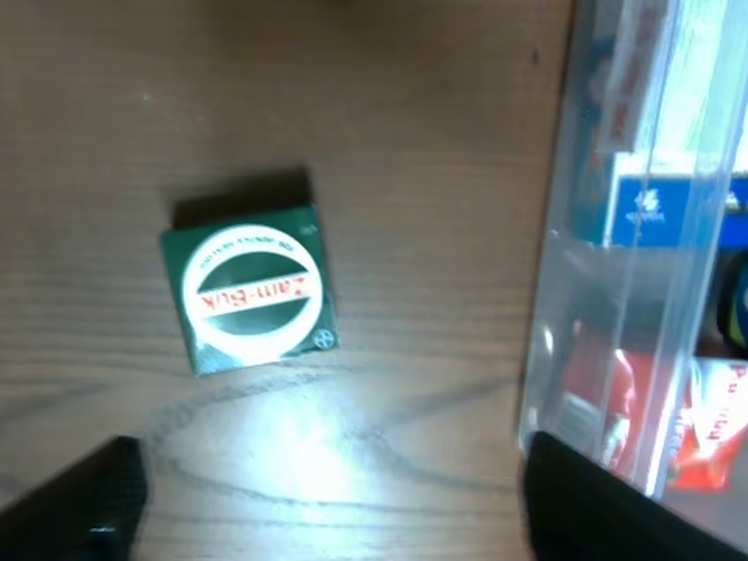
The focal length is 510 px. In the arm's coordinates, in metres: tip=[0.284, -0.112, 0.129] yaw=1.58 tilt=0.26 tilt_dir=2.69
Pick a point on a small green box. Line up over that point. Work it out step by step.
Small green box: at (246, 270)
Where the gripper would land: (285, 306)
Offset right in the picture ≈ -0.015 m
Offset up in the picture ≈ 0.015 m
Picture right, in the arm's axes = (cos(yaw), sin(yaw)) = (cos(1.58), sin(1.58)) = (-0.009, 1.000)
Picture up, in the arm's axes = (-sin(yaw), cos(yaw)) = (-1.000, -0.009)
Move = offset right × picture right + offset up × picture up = -0.015 × (-0.009, 1.000) + 0.015 × (-1.000, -0.009) = (-0.015, -0.015) m
Target = tip + move = (0.284, -0.112) + (-0.015, -0.015) = (0.269, -0.127) m
Length of the move = √((-0.015)² + (-0.015)²) = 0.021 m
Lined up before moving (within 0.02 m)? 0.021 ≥ 0.02, so no
